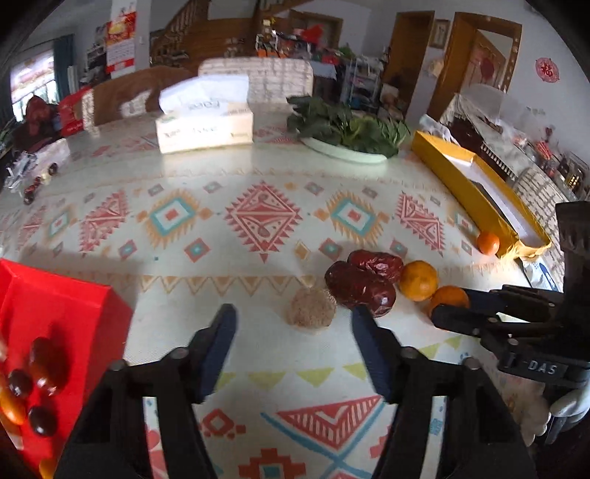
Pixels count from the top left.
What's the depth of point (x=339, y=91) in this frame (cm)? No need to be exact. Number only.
314

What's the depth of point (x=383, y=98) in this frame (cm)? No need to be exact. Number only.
279

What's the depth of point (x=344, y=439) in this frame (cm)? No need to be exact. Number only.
10

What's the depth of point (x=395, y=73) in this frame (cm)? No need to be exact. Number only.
251

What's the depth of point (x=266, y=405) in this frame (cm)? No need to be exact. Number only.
11

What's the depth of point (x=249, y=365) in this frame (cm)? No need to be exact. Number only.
12

